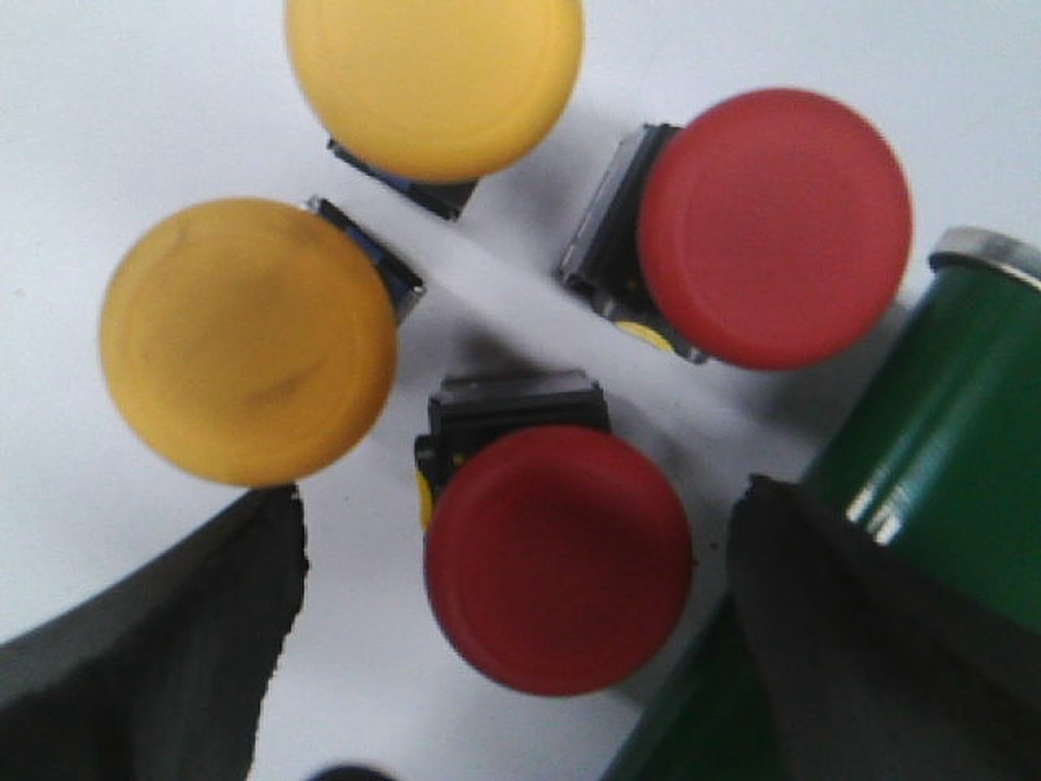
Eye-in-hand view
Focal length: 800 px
To fit around the red button, the fingers should spread 0.04m.
The red button is at a depth of 0.11m.
